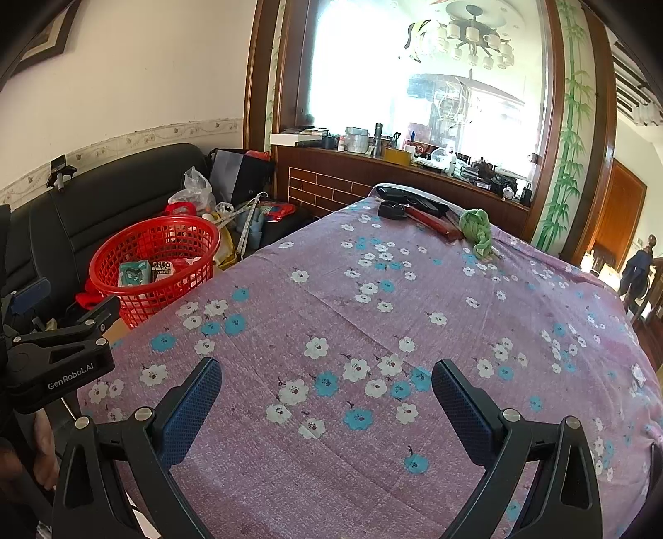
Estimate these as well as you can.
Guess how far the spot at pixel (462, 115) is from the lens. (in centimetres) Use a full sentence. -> The camera is separated from the spot at pixel (462, 115) by 74.7 centimetres.
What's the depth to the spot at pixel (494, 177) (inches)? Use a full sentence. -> The estimated depth of the spot at pixel (494, 177) from the camera is 29.1 inches.
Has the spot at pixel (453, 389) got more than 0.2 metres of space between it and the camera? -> no
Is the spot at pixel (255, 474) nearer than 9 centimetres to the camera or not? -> no
